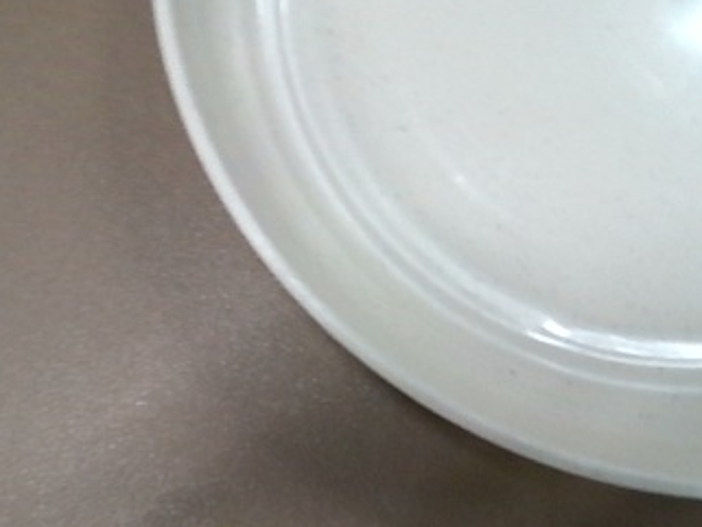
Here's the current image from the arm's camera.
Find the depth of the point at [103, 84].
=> 6.9 inches
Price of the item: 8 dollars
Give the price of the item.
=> 8 dollars
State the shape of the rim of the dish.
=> Round, with a curved edge
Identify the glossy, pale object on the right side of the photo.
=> It is an off-white plate or shallow dish.
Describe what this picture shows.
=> A close-up shows part of a shiny off-white plate resting on a brownish-grey surface.
